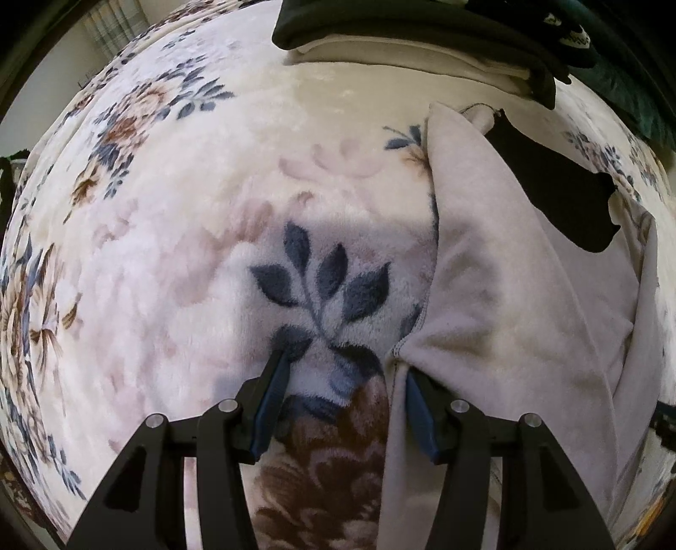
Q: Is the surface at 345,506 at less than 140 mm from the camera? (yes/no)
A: Yes.
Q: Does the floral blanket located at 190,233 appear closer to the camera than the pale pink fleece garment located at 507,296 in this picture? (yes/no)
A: No.
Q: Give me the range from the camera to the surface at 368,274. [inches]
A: Looking through the camera, the surface at 368,274 is about 4.8 in away.
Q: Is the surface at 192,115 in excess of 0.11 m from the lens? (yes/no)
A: Yes.
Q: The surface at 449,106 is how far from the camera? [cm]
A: The surface at 449,106 has a depth from the camera of 16.2 cm.
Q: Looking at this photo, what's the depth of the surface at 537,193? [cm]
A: Relative to the camera, the surface at 537,193 sits at a depth of 13.7 cm.
